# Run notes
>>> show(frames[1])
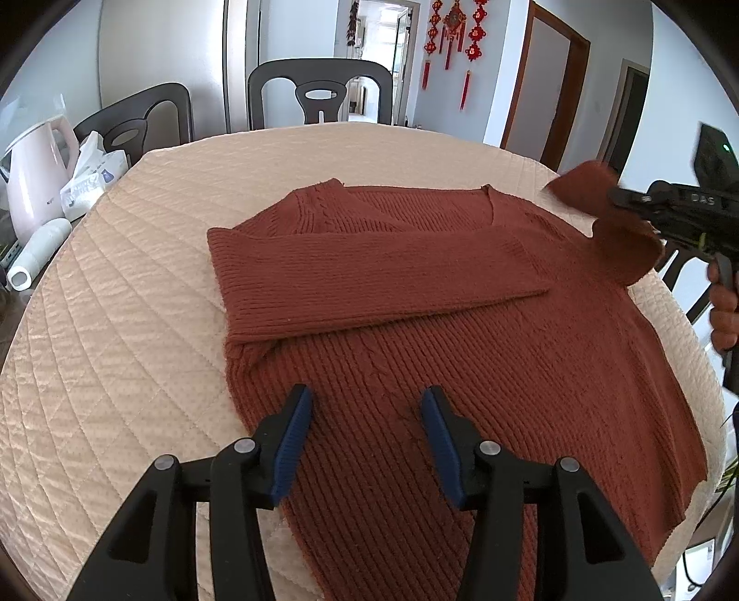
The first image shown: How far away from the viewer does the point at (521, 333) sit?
I'd say 153 mm.
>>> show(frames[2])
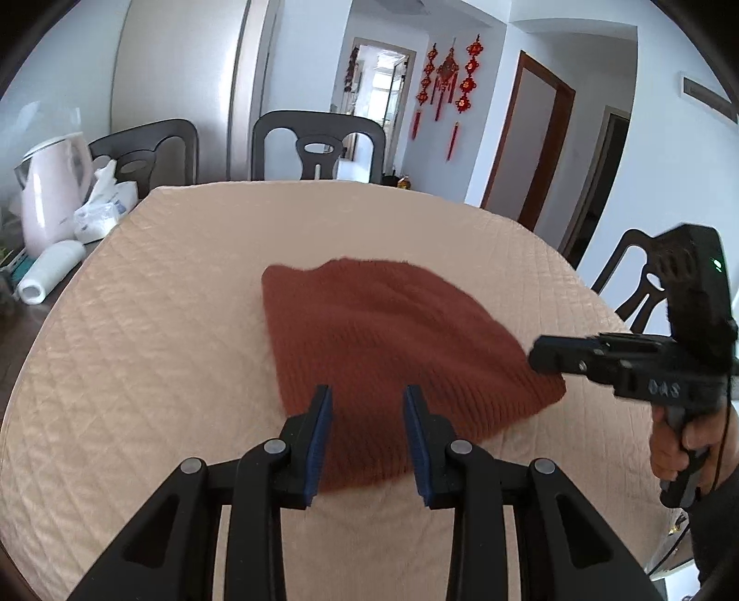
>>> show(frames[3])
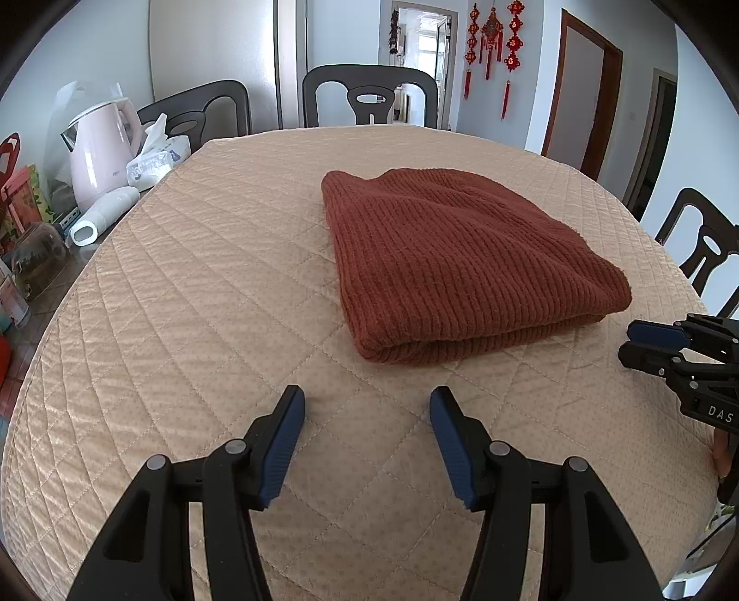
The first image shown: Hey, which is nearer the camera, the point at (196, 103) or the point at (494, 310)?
Closer: the point at (494, 310)
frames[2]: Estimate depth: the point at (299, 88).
Roughly 1348 mm.
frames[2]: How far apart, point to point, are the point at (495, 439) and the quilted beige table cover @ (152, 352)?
I'd say 270 mm.
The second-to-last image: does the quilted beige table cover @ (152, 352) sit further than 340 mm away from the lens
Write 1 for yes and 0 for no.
0
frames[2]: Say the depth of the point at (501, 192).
Maybe 2357 mm.
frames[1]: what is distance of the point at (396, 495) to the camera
Roughly 93 mm.
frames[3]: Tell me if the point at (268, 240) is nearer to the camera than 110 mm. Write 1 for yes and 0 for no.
0
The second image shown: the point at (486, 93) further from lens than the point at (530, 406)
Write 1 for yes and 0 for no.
1
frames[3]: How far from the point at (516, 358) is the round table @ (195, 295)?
Straight line: 201 mm.
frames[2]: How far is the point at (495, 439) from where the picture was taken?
I'd estimate 176 mm.
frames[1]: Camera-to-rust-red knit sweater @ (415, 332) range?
I'd say 146 mm.
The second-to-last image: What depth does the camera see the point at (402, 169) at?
The depth is 3158 mm.
